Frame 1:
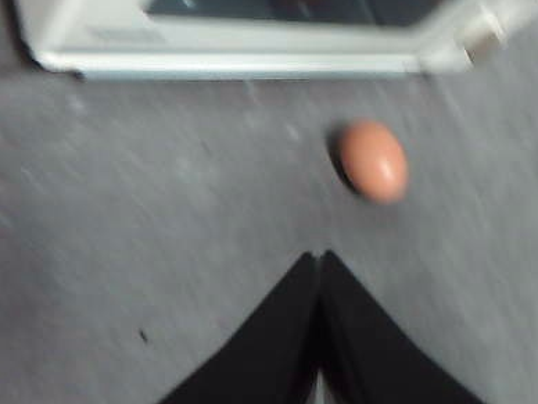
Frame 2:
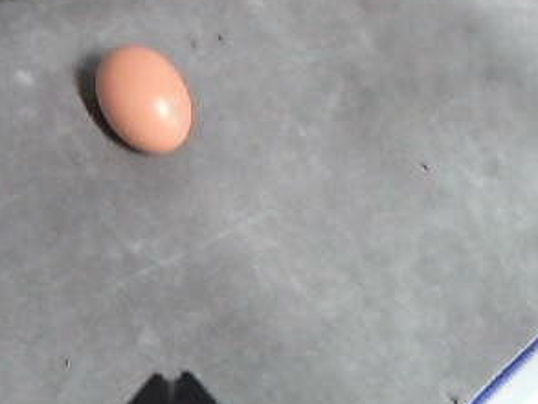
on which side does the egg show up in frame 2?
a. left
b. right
a. left
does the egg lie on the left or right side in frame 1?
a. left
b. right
b. right
